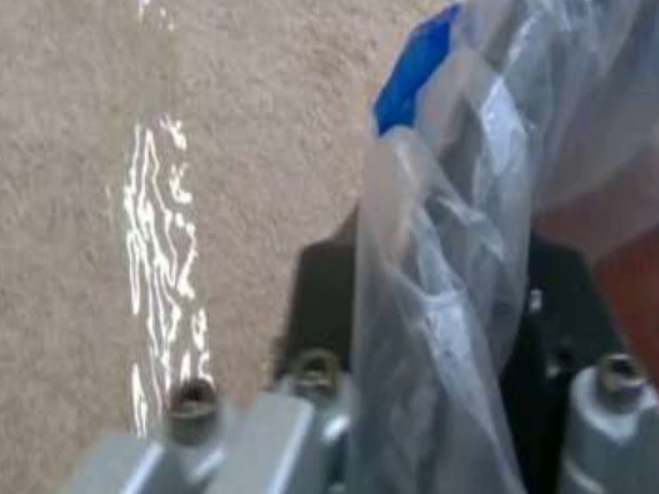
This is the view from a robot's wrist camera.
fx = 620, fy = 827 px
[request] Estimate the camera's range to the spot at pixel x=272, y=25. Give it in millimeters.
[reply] 356 mm
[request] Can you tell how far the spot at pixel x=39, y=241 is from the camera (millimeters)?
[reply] 326 mm
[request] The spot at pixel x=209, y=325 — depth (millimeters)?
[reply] 332 mm
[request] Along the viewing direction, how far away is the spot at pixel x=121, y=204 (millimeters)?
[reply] 334 mm
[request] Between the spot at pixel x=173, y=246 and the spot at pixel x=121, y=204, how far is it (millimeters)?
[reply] 31 mm
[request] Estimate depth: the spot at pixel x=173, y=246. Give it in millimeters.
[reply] 335 mm
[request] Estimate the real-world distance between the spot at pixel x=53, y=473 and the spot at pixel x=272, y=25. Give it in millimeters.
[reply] 211 mm
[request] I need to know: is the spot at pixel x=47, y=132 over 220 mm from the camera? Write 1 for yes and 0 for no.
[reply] 1
